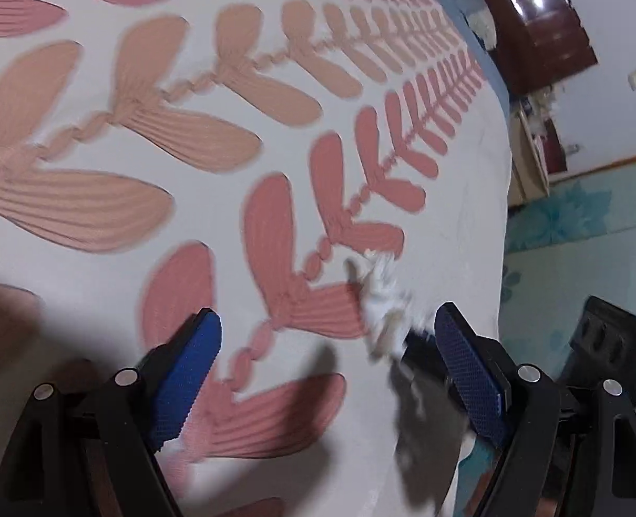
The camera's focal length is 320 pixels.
Work out how far the tissue at (381, 307) is from the bedspread at (116, 260). Use centimeters. Just the number.
Answer: 14.0
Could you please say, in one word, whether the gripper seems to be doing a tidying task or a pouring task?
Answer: Tidying
I need to know: is the bedspread at (116, 260) over 4.2 centimetres from the camera? Reply YES or NO.
Answer: YES
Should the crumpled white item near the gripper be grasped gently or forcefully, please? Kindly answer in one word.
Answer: Gently
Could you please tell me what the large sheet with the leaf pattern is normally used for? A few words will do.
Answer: Covering a bed
Is the spot at (193, 92) or the tissue at (381, 307) the nearer one?
Answer: spot at (193, 92)
